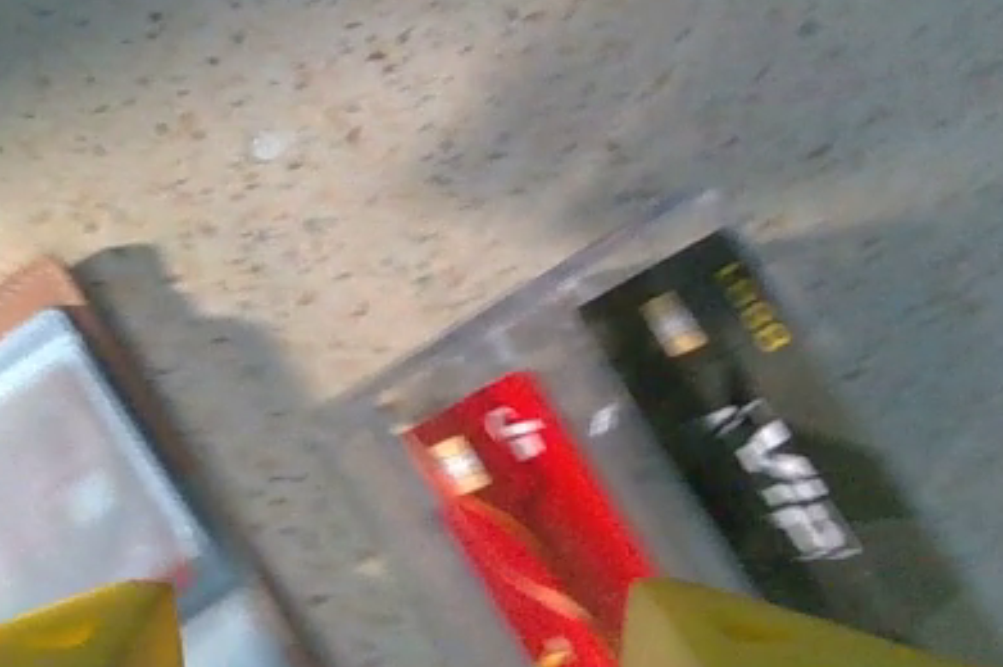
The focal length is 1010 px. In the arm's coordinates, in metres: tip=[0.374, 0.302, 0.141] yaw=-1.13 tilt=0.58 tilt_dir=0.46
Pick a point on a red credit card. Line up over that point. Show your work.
Red credit card: pixel (545, 537)
Where the gripper would land: (408, 490)
Gap right in the picture ≈ 0.024 m
Gap up in the picture ≈ -0.005 m
Picture right, in the arm's axes = (cos(yaw), sin(yaw)) = (cos(-1.13), sin(-1.13)) = (0.427, -0.904)
Picture up, in the arm's axes = (-sin(yaw), cos(yaw)) = (0.904, 0.427)
Move = gap right * picture right + gap up * picture up = 0.024 * (0.427, -0.904) + (-0.005) * (0.904, 0.427) = (0.006, -0.024) m
New position = tip + move = (0.374, 0.302) + (0.006, -0.024) = (0.380, 0.278) m
Distance to move = sqrt(0.006^2 + (-0.024)^2) = 0.025 m
Already lined up (within 0.02 m)? 0.025 >= 0.02, so no
